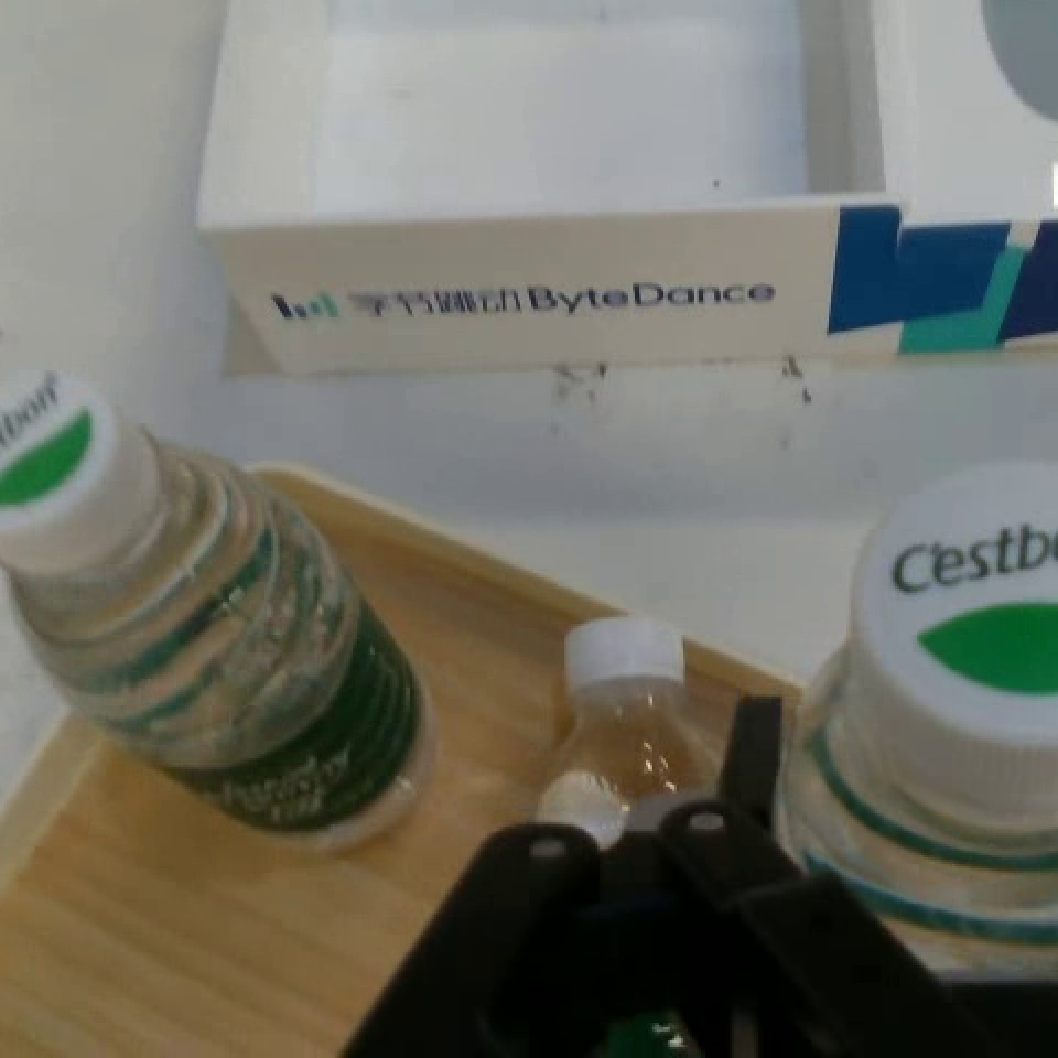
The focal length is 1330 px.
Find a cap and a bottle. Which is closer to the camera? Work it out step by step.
Cap: pixel (80, 474), depth ≈ 21.7 cm
Bottle: pixel (188, 611), depth ≈ 24.8 cm
Compare the depths: 21.7 < 24.8
Closer: cap
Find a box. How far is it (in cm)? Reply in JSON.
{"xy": [448, 181], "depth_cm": 46.9}
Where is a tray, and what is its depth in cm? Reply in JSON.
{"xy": [164, 931], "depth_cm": 36.9}
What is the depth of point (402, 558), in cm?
41.0
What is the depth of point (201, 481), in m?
0.248
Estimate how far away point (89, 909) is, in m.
0.372
